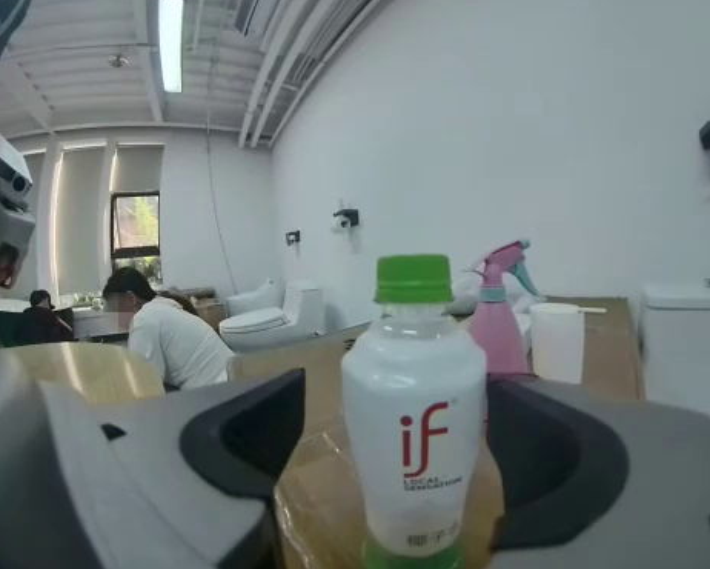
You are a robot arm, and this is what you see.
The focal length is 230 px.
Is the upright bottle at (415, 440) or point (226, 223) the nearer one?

upright bottle at (415, 440)

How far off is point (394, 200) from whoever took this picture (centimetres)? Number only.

108.9

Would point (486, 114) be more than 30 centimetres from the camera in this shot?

Yes

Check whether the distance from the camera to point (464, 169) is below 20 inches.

No

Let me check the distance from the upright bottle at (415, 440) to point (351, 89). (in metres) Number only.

1.792

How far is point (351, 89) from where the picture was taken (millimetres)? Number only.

1260

